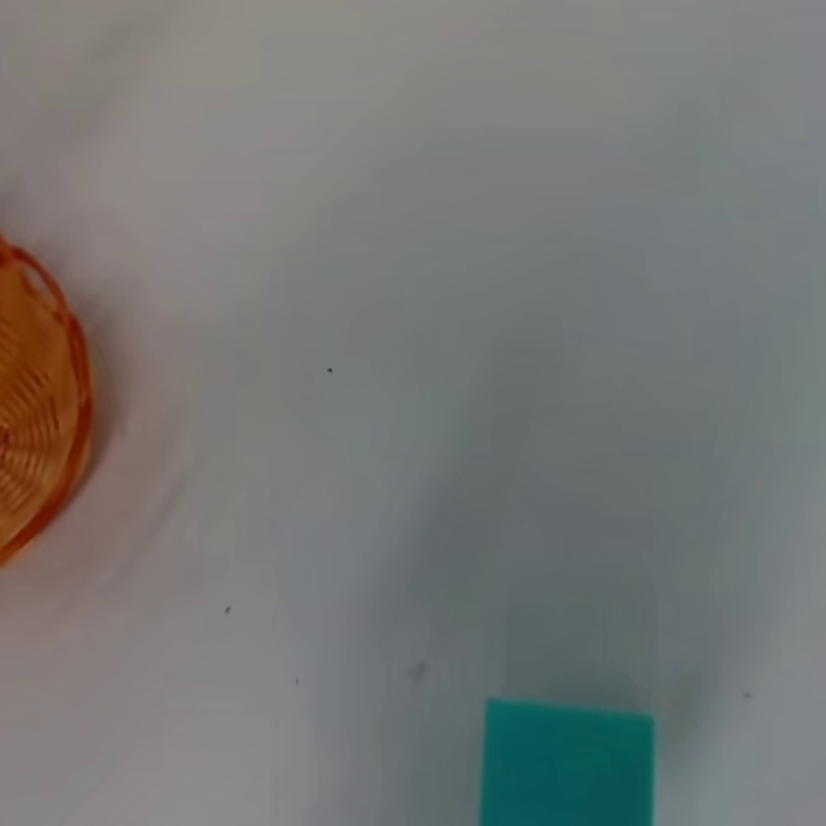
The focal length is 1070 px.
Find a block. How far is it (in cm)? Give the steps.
Position in the image: (570, 764)
Opposite edges: (482, 762), (654, 762)
Span in pixels = 654 - 482 = 172 px
Physical span: about 4.3 cm
Depth = focal length * physical span / span in pixels = 1070 * 4.3 / 172 = 26.8 cm
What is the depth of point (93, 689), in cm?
33.7
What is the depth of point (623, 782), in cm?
27.0
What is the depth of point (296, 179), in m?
0.350
